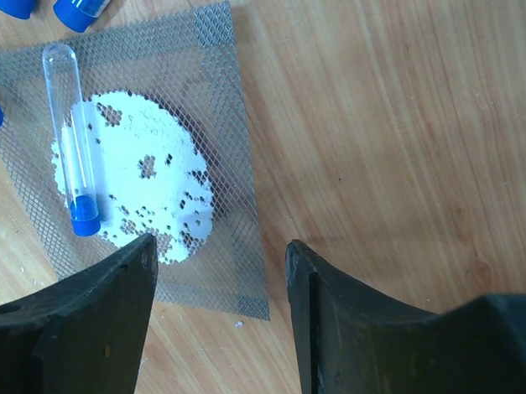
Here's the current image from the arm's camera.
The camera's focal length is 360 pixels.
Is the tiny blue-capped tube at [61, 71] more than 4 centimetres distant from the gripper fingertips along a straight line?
yes
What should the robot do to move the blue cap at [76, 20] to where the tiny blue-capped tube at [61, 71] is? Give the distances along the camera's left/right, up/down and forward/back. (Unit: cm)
left 1.4, then down 1.2, then forward 1.8
